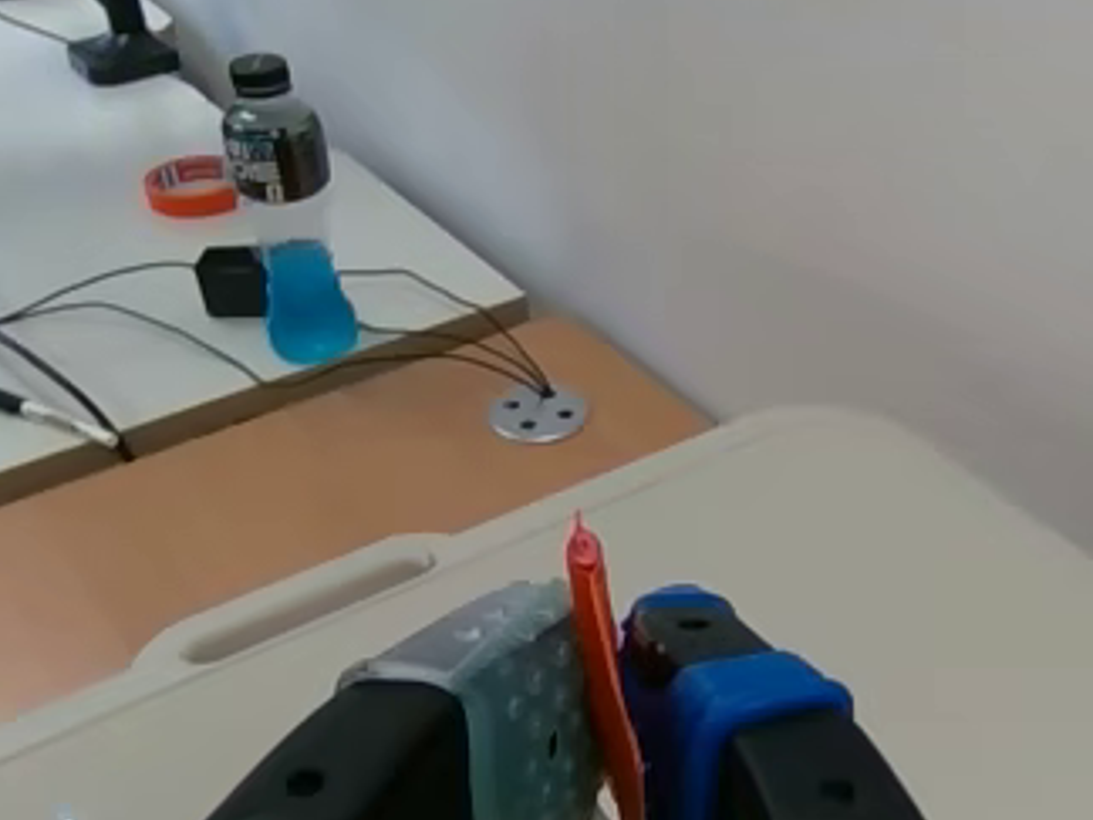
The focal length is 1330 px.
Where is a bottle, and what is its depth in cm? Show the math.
Pixel: (271, 133)
Edge pixels: (252, 57), (328, 358)
Size in pixels = sqrt((328 - 252)^2 + (358 - 57)^2) = 310 px
Actual size ≈ 22.6 cm
Distance = focal length * actual size / size in pixels = 1330 * 22.6 / 310 = 97.0 cm
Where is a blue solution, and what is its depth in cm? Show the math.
Pixel: (308, 308)
Edge pixels: (307, 240), (314, 361)
Size in pixels = sqrt((314 - 307)^2 + (361 - 240)^2) = 121 px
Actual size ≈ 9.2 cm
Distance = focal length * actual size / size in pixels = 1330 * 9.2 / 121 = 101.1 cm
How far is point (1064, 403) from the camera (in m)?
0.710
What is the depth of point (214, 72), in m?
1.517
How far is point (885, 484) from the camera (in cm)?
57.7
